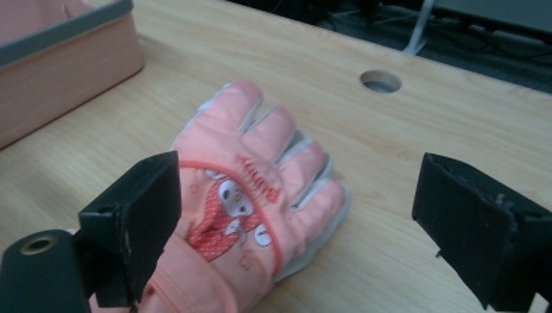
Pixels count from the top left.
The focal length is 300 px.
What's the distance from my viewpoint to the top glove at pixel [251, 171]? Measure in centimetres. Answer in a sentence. Measured from the camera, the top glove at pixel [251, 171] is 16.9 centimetres away.
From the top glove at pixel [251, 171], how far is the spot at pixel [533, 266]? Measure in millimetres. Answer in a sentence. The distance of the top glove at pixel [251, 171] from the spot at pixel [533, 266] is about 126 millimetres.
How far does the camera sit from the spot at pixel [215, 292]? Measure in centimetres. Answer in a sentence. Looking through the camera, the spot at pixel [215, 292] is about 14.1 centimetres away.
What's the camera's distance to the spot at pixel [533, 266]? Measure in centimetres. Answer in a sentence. The distance between the lens and the spot at pixel [533, 266] is 6.3 centimetres.
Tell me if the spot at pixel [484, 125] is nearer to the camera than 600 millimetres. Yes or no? yes
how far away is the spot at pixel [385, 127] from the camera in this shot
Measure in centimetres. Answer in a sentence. The estimated depth of the spot at pixel [385, 127] from the camera is 31.6 centimetres.
